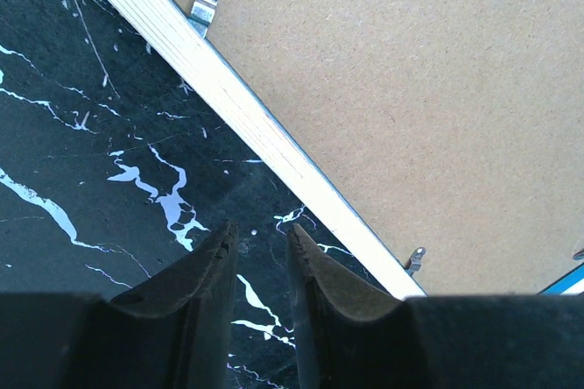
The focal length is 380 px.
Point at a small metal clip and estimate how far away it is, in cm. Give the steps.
Position in the image: (413, 265)
Opposite edges: (409, 274), (423, 247)
Size in the image = √((423 − 409)² + (274 − 247)²) = 30 px
True size ≈ 1.8 cm
Distance = focal length × true size ÷ size in the image = 380 × 1.8 ÷ 30 = 22.8 cm
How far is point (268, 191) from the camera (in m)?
0.187
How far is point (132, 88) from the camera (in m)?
0.148
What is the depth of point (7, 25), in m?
0.129
